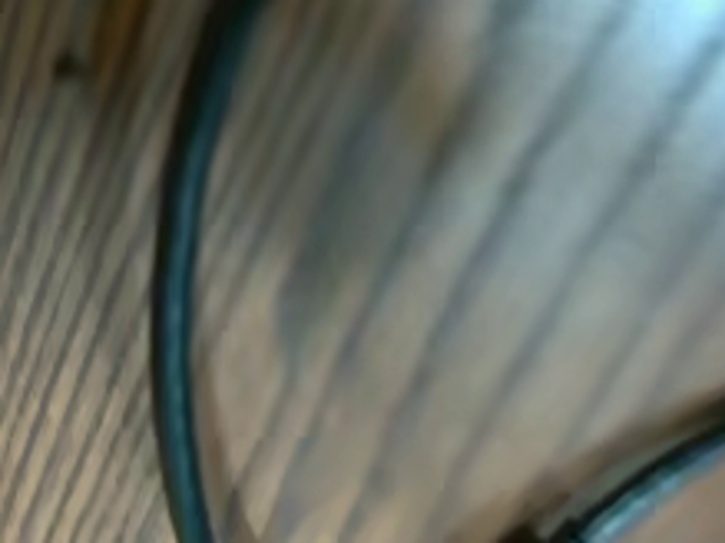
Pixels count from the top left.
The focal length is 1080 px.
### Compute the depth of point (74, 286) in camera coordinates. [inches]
The depth is 4.9 inches.

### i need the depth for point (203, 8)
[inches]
Looks like 4.2 inches.

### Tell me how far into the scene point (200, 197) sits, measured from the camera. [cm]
Somewhere near 11.9 centimeters.

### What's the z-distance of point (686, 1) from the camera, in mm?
Somewhere near 114 millimeters.

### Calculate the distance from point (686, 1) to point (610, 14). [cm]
The distance is about 0.8 centimeters.

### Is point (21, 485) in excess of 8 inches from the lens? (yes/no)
No

